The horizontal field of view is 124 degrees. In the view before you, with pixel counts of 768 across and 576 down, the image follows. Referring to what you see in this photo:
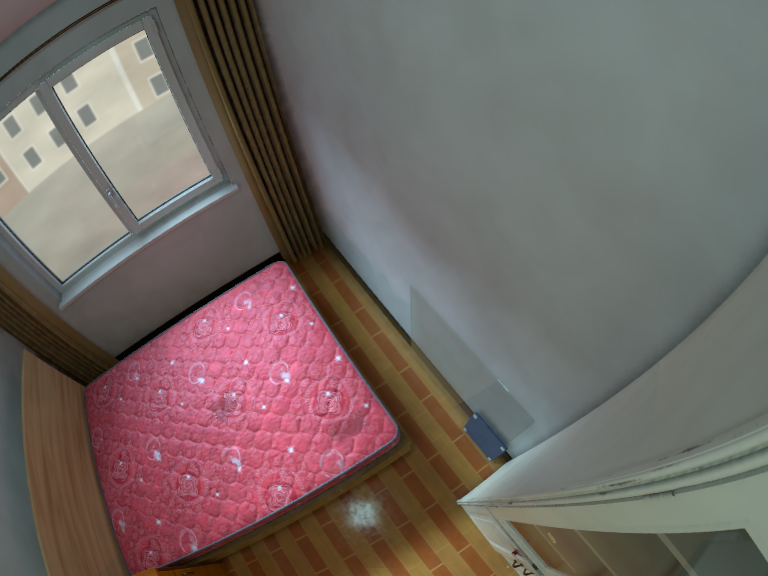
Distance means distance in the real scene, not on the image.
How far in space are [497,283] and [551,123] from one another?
1.950ft

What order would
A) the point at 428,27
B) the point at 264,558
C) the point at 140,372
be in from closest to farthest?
the point at 428,27, the point at 264,558, the point at 140,372

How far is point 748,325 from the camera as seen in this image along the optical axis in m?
0.244

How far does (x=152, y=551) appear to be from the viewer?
4.514ft

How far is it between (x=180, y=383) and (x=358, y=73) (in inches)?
81.56

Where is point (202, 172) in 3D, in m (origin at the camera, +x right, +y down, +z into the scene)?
(-2.171, -1.382, 3.730)

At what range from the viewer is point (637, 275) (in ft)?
1.937

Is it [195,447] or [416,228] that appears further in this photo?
[195,447]

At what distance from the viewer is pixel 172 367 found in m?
2.084

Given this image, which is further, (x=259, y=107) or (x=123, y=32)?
(x=259, y=107)

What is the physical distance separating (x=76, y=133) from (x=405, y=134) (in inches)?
77.69

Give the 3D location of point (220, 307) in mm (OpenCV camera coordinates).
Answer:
(-1153, 138, 2331)

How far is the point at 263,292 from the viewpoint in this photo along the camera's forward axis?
236.7 cm

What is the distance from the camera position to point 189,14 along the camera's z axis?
1277mm

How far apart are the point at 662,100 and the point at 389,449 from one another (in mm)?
1948

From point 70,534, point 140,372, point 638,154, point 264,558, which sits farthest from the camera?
point 140,372

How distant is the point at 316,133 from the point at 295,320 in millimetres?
1145

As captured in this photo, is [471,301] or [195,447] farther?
[195,447]

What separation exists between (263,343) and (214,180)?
121.2cm

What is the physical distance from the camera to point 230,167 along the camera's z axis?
2.212 meters

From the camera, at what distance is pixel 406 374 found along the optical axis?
2405mm

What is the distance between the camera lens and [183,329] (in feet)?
7.392

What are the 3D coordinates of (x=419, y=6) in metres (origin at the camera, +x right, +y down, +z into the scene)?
(0.085, -0.674, 0.665)
